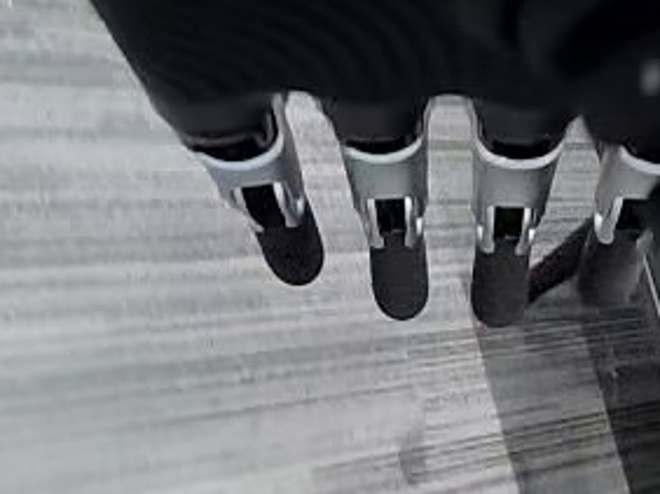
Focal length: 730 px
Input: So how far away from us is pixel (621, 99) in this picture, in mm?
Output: Pixel (621, 99) appears at a camera distance of 67 mm.
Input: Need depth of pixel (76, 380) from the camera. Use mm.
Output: Relative to the camera, pixel (76, 380) sits at a depth of 607 mm.
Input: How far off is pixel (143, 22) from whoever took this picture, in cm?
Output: Along the camera's viewing axis, pixel (143, 22) is 9.3 cm out.
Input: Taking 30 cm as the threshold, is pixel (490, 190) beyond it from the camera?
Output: No
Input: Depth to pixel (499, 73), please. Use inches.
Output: From the lens, pixel (499, 73) is about 3.4 in away.
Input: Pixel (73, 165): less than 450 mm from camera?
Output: No
